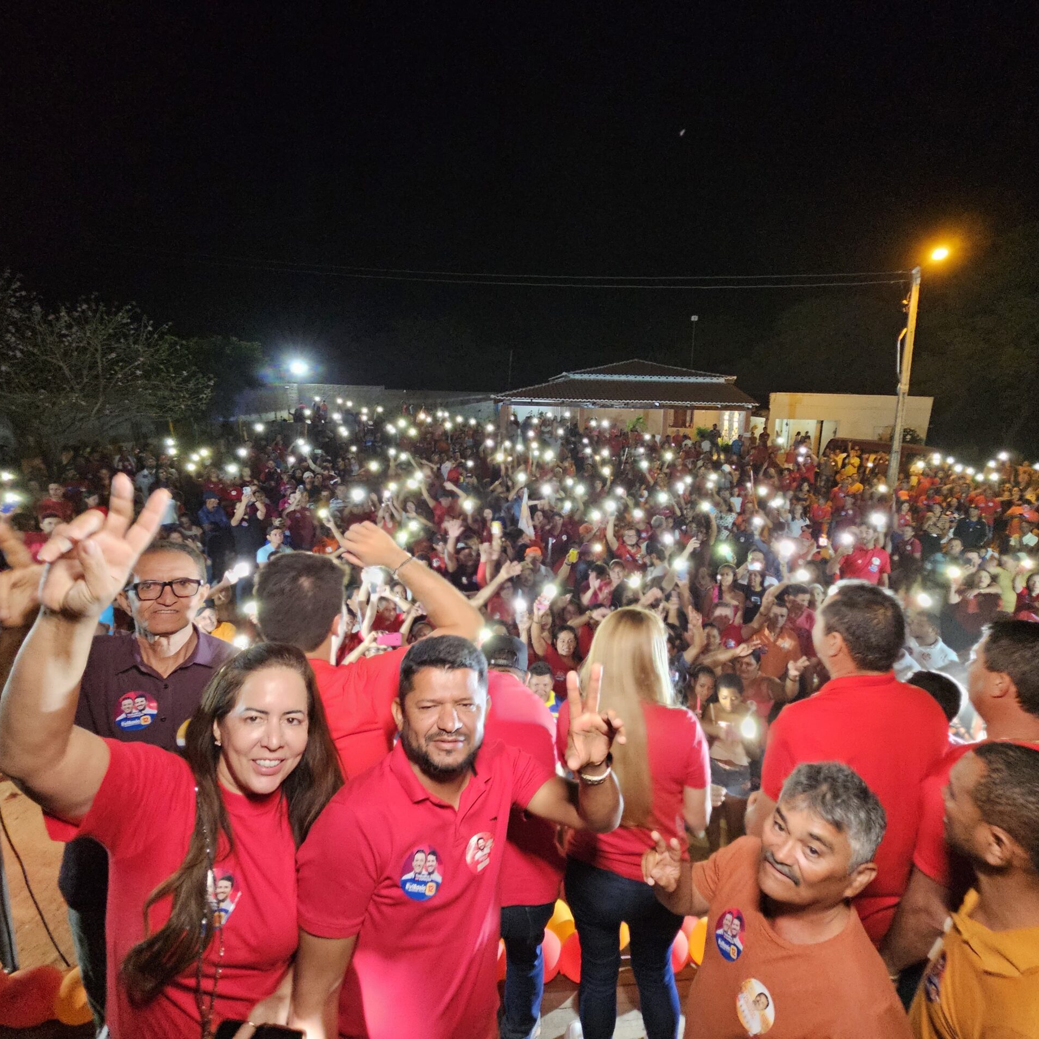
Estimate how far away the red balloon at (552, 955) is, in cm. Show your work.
Endpoints: (545, 927), (545, 983)
True size: about 29.4 cm
Size in pixels = 983 - 927 = 56 px
Focal length: about 610 px
Distance = focal length * true size / size in pixels = 610 * 29.4 / 56 = 320.2 cm
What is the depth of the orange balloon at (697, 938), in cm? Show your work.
Endpoints: (701, 917), (696, 966)
True size: about 26.6 cm
Size in pixels = sqrt((701 - 696)^2 + (966 - 917)^2) = 49 px
Distance = focal length * true size / size in pixels = 610 * 26.6 / 49 = 331.1 cm
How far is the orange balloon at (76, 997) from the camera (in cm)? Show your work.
Endpoints: (65, 973), (81, 1024)
True size: about 25.0 cm
Size in pixels = sqrt((81 - 65)^2 + (1024 - 973)^2) = 53 px
Distance = focal length * true size / size in pixels = 610 * 25.0 / 53 = 287.7 cm
